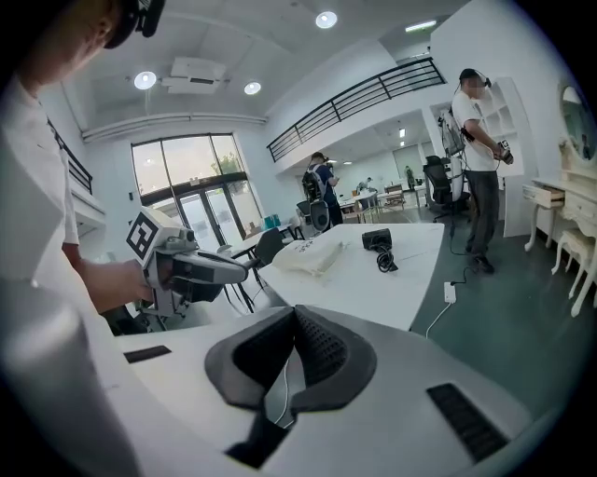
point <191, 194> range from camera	11.9 feet
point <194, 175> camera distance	12.0 feet
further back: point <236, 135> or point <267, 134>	Point <267, 134>
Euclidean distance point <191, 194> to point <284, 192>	11.9 feet
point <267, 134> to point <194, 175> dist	11.7 feet
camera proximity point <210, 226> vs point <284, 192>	Point <210, 226>
